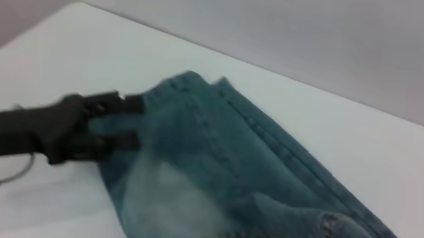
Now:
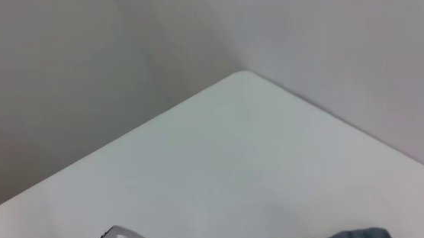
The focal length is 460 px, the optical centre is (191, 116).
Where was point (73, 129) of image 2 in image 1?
out of view
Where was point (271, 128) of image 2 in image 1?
[104, 49]
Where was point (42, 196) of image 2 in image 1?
out of view
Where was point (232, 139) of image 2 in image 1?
[67, 65]
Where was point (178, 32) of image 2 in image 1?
out of view
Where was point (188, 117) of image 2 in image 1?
[20, 52]
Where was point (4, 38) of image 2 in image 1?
out of view
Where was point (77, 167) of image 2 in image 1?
out of view
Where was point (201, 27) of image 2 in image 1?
out of view
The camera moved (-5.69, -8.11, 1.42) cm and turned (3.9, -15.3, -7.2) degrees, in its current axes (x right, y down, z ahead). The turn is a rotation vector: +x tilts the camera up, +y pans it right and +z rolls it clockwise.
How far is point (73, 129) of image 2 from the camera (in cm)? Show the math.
In image 1: out of view, so can't triangulate
Depth by eye ~ 142.7 cm
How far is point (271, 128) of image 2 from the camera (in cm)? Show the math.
In image 1: (104, 49)
Lens distortion: small
With the camera's turn undone = (104, 49) rotated by (-3.9, 15.3, 7.2) degrees = (235, 79)
Shift in y = 79 - 128 = -49 px
Pixels from centre = 79 - 116 = -37 px
Depth = (focal length * move down - pixels from centre * move ahead) / shift = (460 * (-8.11) - (-37) * 1.42) / (-49) = (-3730.6 - (-52.54)) / (-49) = -3678.06 / (-49) = 75.1 cm
